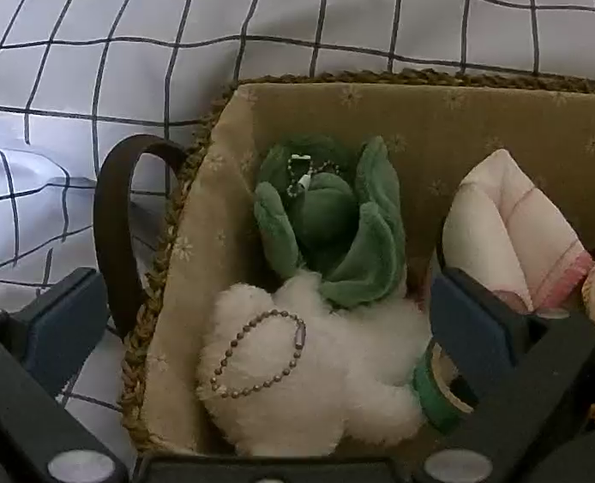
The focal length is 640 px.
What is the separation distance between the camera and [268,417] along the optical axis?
19.6 cm

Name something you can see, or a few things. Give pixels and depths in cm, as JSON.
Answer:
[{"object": "green plush", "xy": [331, 222], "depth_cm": 25.3}, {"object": "white plush", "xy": [310, 372], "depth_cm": 20.2}, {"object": "folded pink-and-white cloth", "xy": [510, 231], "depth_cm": 25.1}, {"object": "dark handle", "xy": [117, 222], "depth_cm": 19.3}]

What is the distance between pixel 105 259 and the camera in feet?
0.63

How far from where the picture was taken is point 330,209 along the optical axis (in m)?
0.25

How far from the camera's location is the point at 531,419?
0.07 metres

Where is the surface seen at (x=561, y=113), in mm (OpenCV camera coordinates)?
(119, -54, 265)

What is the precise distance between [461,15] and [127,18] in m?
0.16

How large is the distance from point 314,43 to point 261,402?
160mm

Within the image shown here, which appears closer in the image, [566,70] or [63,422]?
[63,422]

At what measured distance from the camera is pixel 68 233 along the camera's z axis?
312mm

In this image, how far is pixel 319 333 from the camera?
0.695 ft

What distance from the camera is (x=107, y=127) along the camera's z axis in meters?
0.28

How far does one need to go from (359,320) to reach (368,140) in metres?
0.09

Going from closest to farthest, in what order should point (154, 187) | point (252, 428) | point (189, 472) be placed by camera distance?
point (189, 472) → point (252, 428) → point (154, 187)

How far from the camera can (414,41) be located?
10.69 inches

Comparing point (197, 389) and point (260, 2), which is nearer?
point (197, 389)

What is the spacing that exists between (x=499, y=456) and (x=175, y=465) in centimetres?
3.5

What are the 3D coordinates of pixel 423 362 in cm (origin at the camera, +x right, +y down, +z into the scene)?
(4.5, 4.5, 22.6)
